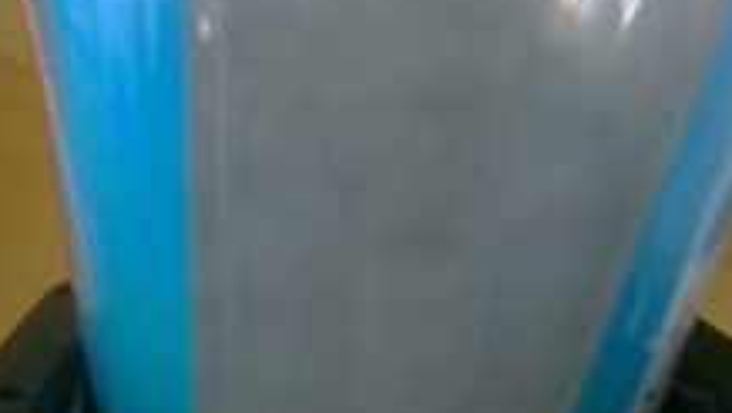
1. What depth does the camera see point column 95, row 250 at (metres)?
0.068
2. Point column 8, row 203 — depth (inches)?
5.6
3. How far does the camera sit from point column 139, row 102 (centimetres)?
6.2
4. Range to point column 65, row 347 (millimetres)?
75
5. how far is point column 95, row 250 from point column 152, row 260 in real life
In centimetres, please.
0.8
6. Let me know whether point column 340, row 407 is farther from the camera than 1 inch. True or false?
True.
